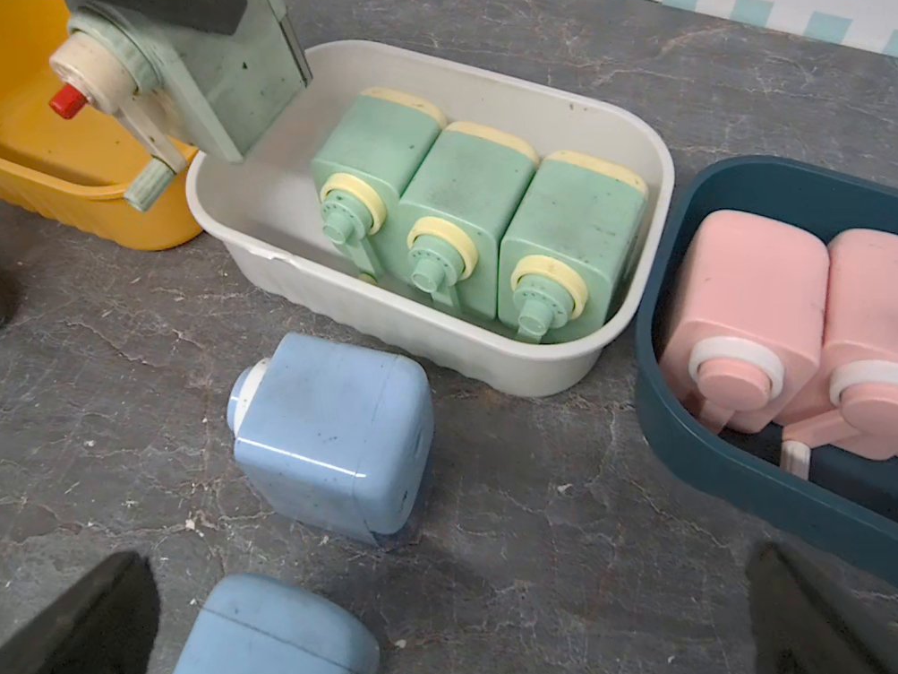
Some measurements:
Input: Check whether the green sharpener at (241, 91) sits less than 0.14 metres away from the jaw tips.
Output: no
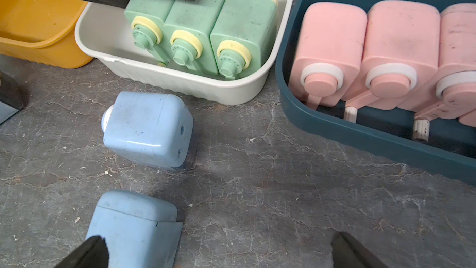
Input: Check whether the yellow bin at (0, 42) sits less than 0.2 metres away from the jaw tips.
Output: no
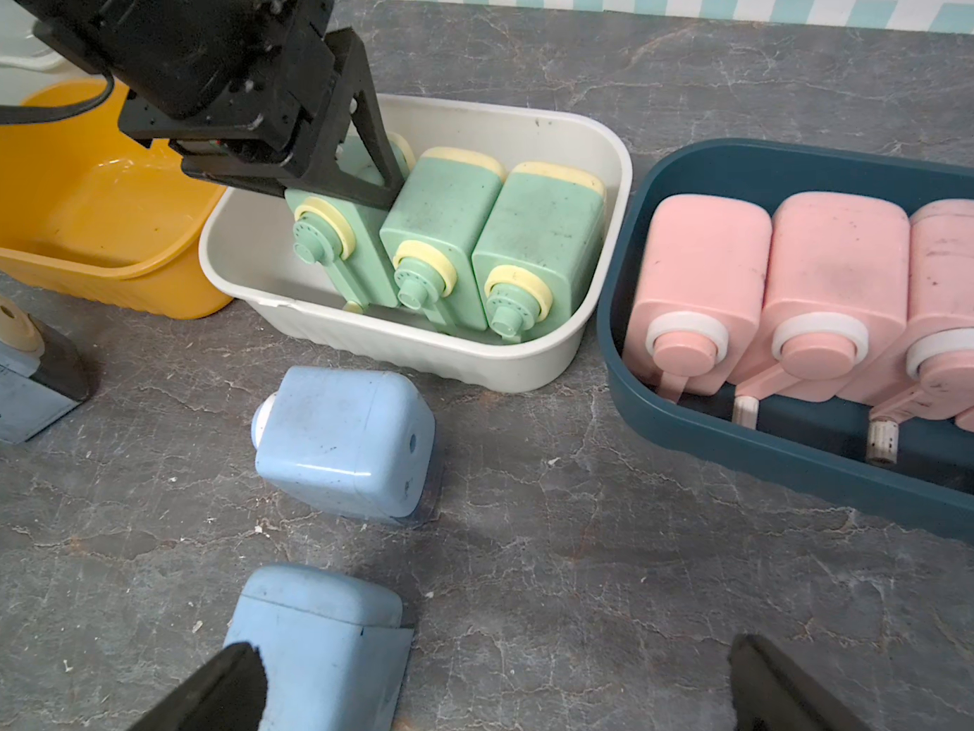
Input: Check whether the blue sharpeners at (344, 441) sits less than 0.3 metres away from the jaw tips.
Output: yes
